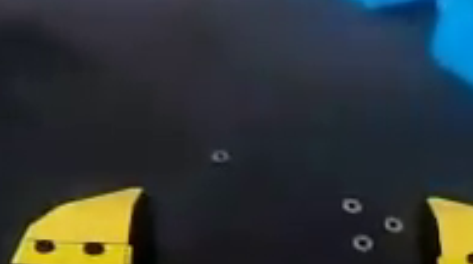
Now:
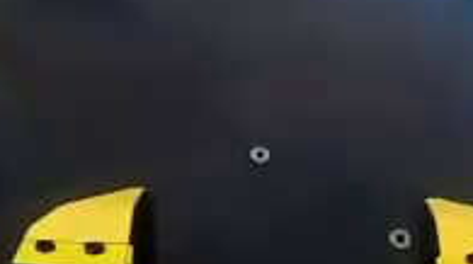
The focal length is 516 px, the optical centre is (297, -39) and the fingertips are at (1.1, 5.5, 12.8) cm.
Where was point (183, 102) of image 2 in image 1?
[150, 125]
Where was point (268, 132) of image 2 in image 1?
[227, 140]
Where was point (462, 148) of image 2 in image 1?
[398, 138]
